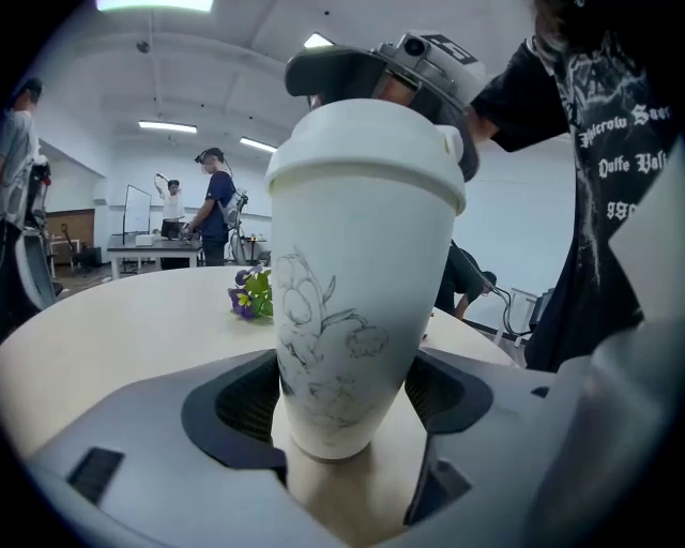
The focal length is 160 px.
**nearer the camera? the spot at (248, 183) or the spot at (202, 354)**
the spot at (202, 354)

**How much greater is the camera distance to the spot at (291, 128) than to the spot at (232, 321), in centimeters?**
273.8 cm

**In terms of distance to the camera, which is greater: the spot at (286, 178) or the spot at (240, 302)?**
the spot at (240, 302)

